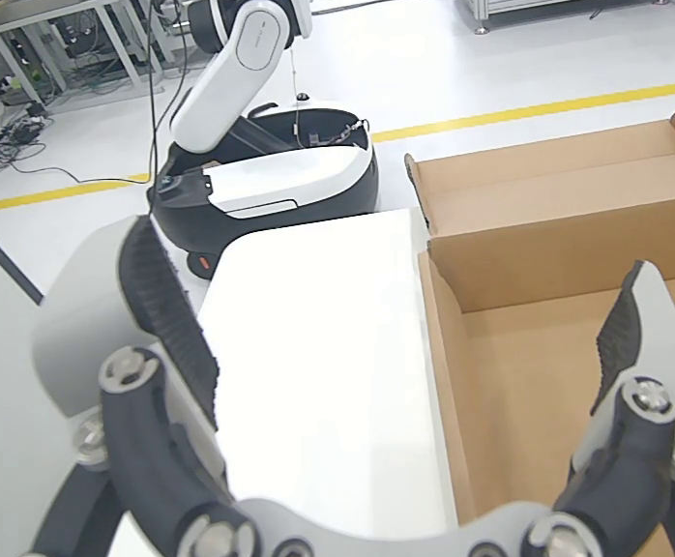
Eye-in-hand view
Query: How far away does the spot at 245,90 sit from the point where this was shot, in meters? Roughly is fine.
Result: approx. 1.28 m
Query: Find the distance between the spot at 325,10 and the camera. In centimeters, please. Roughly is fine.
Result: approx. 358 cm
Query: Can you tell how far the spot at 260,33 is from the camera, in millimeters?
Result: approx. 1168 mm
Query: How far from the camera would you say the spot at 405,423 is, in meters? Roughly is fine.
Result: approx. 0.31 m
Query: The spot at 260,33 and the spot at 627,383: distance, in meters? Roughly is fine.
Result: approx. 1.29 m
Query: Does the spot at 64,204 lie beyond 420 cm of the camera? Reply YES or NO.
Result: NO
